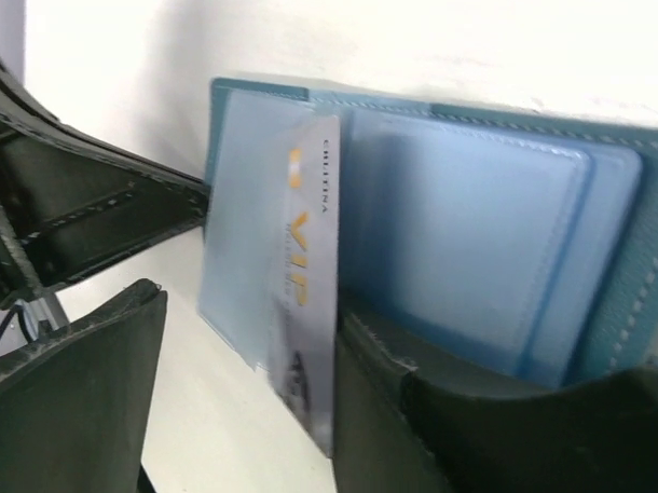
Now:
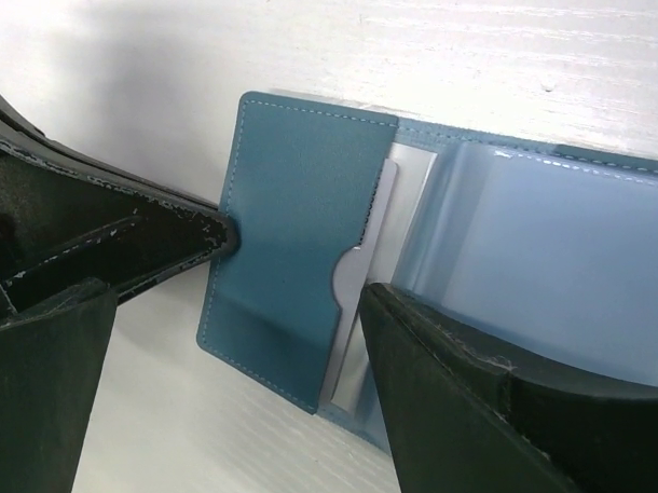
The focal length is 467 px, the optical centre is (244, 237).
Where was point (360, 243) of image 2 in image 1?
moved
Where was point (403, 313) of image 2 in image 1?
on the gripper
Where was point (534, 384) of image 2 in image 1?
on the gripper
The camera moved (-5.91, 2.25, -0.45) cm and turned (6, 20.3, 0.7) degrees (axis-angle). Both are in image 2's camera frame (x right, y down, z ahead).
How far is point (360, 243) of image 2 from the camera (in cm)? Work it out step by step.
Match in image 1: it moved, so can't triangulate
Depth by eye ~ 15.5 cm
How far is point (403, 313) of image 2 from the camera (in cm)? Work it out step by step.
Match in image 1: it moves with the camera, so can't triangulate
Depth by eye ~ 11.5 cm
